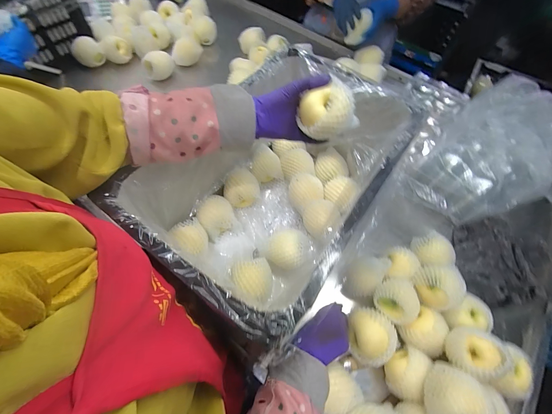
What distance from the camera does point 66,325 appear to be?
0.16 metres

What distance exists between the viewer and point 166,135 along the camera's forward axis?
35.3 cm

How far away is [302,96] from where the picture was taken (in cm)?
40.6

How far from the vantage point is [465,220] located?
25.62 inches

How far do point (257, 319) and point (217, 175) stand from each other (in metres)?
0.36

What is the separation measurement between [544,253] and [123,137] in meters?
0.85

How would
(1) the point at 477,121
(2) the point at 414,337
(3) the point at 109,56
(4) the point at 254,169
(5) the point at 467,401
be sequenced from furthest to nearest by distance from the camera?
1. (3) the point at 109,56
2. (1) the point at 477,121
3. (4) the point at 254,169
4. (2) the point at 414,337
5. (5) the point at 467,401

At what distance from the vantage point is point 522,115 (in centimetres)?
69.2

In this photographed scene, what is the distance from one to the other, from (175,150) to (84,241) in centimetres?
20.4

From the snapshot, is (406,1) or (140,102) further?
(406,1)

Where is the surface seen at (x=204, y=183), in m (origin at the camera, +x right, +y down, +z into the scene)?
(-0.153, -0.051, 0.549)

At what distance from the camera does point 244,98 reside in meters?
0.39

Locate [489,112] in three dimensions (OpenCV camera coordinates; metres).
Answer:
(0.600, -0.267, 0.721)

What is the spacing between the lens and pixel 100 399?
165 millimetres

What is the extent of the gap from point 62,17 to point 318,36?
2.892 ft

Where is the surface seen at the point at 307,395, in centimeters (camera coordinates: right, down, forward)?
(4.4, 26.0, 35.5)

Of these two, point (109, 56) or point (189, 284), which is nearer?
point (189, 284)

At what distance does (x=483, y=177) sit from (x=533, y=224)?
9.50 inches

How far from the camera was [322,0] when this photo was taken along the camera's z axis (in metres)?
0.95

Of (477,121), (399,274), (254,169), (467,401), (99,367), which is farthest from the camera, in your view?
(477,121)

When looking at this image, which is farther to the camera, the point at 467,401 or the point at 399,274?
the point at 399,274

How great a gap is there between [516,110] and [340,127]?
2.140 feet

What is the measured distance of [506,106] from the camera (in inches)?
27.93
